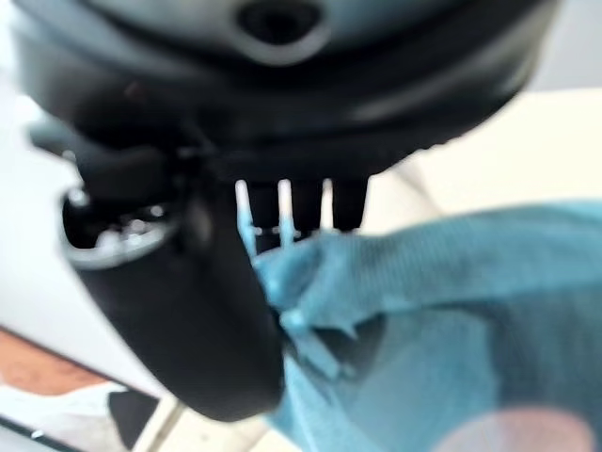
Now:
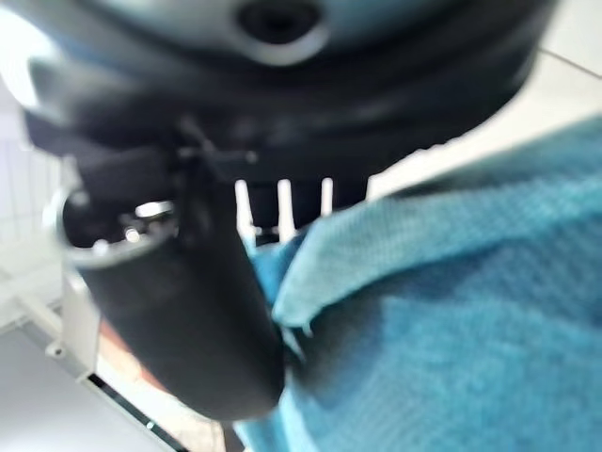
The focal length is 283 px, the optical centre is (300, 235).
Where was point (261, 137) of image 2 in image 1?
on the gripper
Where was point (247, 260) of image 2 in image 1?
on the gripper
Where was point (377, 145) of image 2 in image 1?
on the gripper
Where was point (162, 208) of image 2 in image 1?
moved
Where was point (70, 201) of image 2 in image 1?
on the gripper
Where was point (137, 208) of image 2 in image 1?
moved
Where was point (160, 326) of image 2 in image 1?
on the gripper
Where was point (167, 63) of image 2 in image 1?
on the gripper
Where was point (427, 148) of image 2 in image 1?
on the gripper
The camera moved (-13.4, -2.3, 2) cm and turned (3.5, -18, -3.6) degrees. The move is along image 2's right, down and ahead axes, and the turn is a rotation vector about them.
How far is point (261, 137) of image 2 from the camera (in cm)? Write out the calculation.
Match in image 1: it moves with the camera, so can't triangulate
Depth ≈ 5.5 cm
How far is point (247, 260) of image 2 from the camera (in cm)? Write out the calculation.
Match in image 1: it moves with the camera, so can't triangulate
Depth ≈ 7.0 cm
